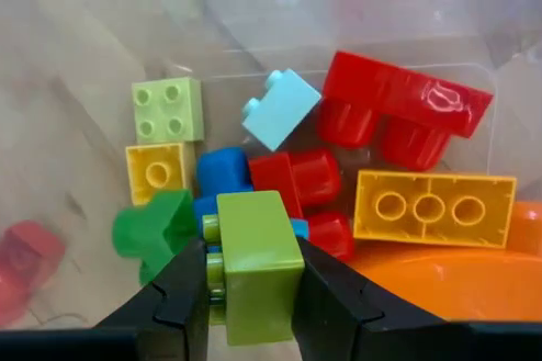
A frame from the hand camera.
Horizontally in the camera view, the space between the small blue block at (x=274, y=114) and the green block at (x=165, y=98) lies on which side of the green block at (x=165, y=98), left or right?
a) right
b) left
a
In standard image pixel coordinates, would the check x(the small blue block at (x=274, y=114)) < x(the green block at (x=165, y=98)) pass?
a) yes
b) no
b
